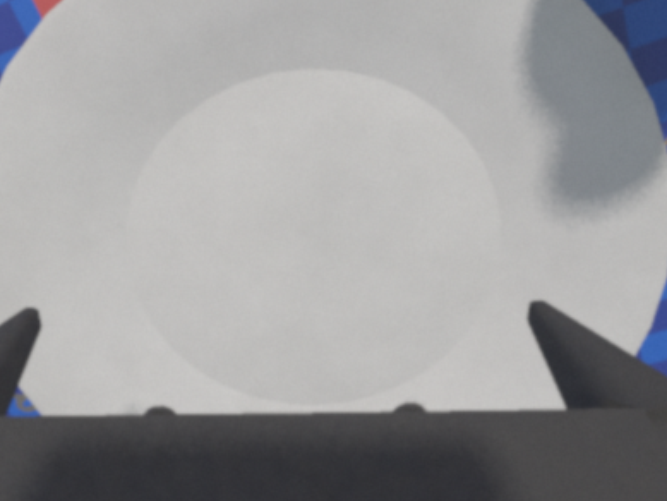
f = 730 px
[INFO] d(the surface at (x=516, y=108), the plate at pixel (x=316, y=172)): 6.9 centimetres
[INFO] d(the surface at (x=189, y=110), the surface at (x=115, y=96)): 2.5 centimetres
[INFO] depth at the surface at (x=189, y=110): 24.3 centimetres
